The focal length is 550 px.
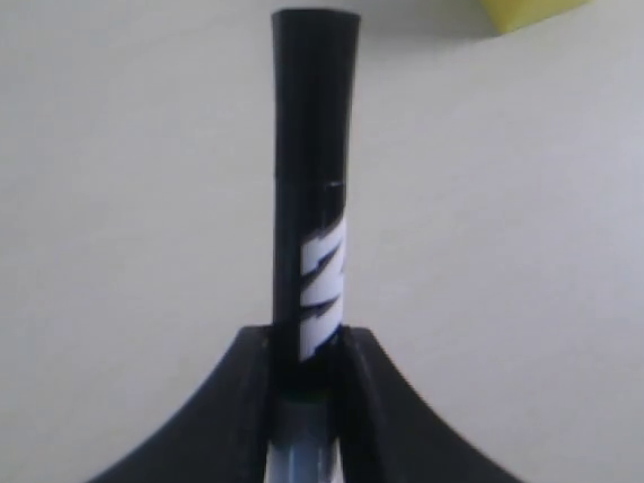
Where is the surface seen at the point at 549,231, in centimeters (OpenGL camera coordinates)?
(10.0, 0.4, -24.8)

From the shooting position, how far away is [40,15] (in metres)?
0.249

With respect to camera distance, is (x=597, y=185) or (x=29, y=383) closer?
(x=29, y=383)

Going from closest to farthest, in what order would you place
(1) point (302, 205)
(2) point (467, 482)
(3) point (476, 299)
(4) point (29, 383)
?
1. (2) point (467, 482)
2. (1) point (302, 205)
3. (4) point (29, 383)
4. (3) point (476, 299)

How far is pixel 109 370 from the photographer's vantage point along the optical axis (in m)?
0.213

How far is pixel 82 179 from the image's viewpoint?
0.231m

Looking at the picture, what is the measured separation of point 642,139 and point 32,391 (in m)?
0.283

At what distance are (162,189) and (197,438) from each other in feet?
0.570

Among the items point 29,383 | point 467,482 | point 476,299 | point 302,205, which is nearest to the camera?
point 467,482

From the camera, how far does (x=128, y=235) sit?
8.95 inches

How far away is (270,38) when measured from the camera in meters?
0.259

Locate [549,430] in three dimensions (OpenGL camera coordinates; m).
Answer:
(0.089, -0.074, -0.226)

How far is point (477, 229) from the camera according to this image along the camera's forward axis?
245 mm

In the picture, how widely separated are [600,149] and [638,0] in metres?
0.091

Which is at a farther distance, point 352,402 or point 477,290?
point 477,290

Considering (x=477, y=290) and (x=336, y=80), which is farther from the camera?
(x=477, y=290)

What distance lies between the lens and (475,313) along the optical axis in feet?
0.772

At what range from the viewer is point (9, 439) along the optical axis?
20.3 cm

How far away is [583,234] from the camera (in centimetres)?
25.0

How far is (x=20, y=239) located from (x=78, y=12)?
0.109 meters

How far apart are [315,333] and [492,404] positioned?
154 millimetres

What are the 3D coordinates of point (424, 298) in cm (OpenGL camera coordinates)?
(4.3, -2.4, -23.5)

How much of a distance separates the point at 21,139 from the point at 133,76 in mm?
55
